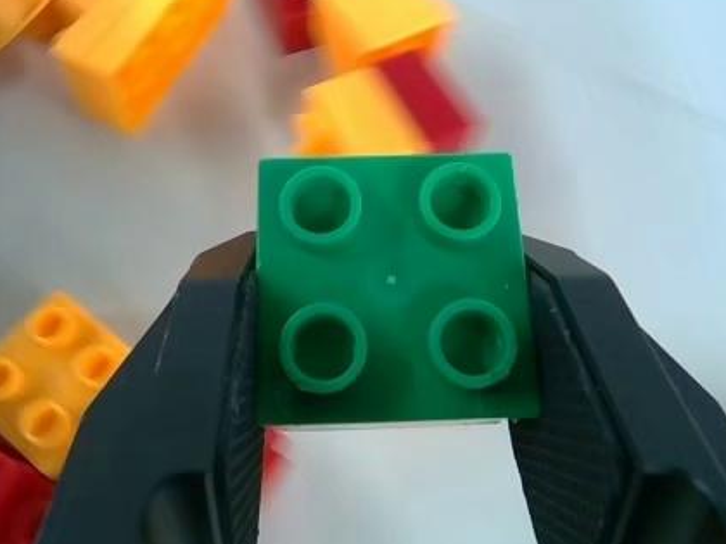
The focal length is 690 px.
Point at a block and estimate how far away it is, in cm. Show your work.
Pixel: (396, 290)
Edges: (389, 156), (398, 422)
Size in pixels = sqrt((398 - 389)^2 + (422 - 156)^2) = 266 px
Real size: about 3.3 cm
Distance = focal length * real size / size in pixels = 690 * 3.3 / 266 = 8.6 cm
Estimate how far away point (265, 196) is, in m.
0.09
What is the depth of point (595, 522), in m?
0.06
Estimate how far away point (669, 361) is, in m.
0.07
